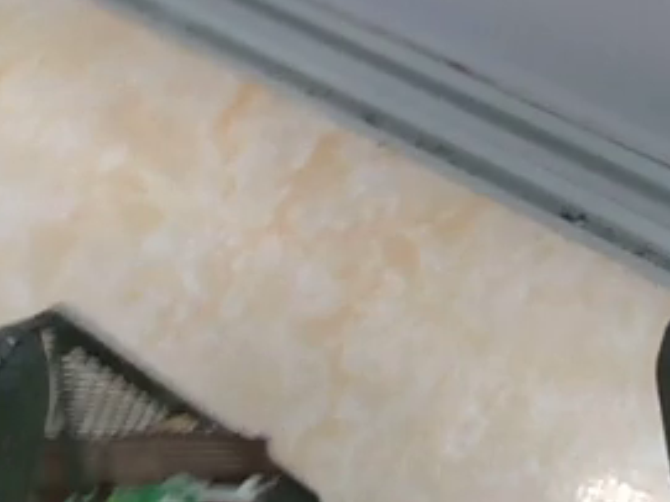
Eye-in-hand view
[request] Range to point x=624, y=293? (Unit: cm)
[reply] Roughly 44.8 cm.
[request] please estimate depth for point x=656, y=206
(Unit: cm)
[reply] Around 46.9 cm.
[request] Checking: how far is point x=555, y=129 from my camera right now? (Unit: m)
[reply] Looks like 0.494 m.
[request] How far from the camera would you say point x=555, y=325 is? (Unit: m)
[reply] 0.450 m from the camera.
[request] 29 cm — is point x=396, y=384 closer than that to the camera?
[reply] No
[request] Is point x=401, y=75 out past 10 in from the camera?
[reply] Yes
